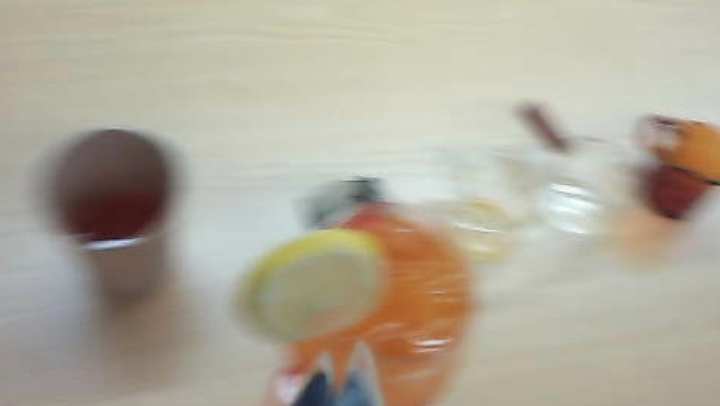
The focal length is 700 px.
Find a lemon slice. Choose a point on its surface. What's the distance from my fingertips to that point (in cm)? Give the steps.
Where the fingertips would meet: at (333, 403), depth ~ 9.5 cm
Lemon slice: at (318, 283), depth ~ 24.4 cm
Ahead = object depth - fingertip depth = 24.4 - 9.5 = 14.9 cm
Right of the fingertips ~ -2.0 cm
Down from the fingertips ~ 1.8 cm
Straight-line distance = sqrt(ahead**2 + right**2 + down**2) = sqrt(14.9**2 + (-2.0)**2 + 1.8**2) = 15.1 cm
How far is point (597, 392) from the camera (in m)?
0.46
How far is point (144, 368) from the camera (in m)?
0.42
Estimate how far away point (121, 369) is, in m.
0.41
